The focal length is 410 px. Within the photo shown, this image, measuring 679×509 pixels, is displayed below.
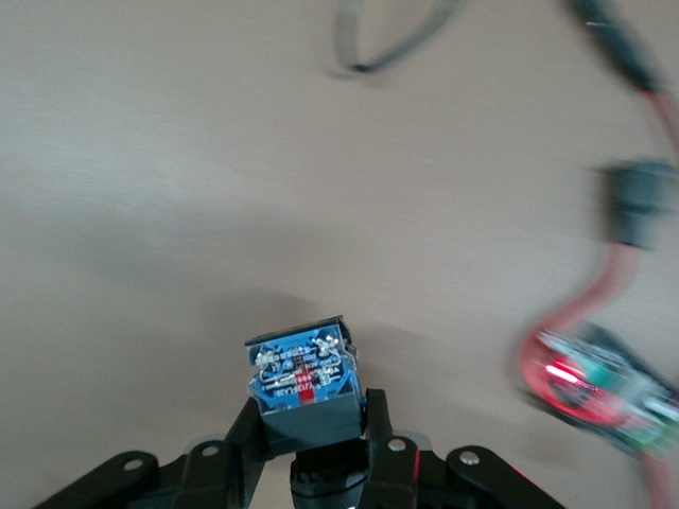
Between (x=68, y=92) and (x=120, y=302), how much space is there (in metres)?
0.11

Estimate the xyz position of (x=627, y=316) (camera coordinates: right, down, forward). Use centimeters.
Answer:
(13.0, 2.6, 18.6)

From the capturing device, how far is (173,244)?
0.20m

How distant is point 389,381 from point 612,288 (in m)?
0.11

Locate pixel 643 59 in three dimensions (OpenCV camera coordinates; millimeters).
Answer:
(136, -91, 185)

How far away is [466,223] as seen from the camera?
7.52 inches

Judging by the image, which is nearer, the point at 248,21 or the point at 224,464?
the point at 224,464

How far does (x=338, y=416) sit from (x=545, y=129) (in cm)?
15.6

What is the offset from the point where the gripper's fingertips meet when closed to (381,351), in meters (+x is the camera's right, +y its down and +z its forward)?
(0.028, -0.019, 0.029)

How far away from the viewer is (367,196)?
0.19m

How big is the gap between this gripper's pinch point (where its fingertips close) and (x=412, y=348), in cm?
5.5

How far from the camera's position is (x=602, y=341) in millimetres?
183

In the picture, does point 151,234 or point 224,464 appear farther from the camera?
point 151,234

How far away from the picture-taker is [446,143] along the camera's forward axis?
0.19 metres

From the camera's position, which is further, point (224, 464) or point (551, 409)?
point (551, 409)

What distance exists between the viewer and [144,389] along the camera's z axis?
0.657 feet

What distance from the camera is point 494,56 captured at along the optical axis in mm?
190

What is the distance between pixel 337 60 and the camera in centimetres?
19.4

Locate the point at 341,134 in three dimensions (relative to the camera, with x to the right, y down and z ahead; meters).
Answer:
(-0.001, -0.059, 0.194)

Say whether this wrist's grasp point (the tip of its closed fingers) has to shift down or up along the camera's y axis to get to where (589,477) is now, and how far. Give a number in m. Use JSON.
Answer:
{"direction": "down", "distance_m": 0.038}

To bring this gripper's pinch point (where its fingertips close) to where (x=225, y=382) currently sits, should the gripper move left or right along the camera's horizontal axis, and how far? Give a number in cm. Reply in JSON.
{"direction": "left", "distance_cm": 4.6}

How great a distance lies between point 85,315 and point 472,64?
8.78 inches

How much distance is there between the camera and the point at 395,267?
0.19m

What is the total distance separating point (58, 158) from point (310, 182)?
0.13m
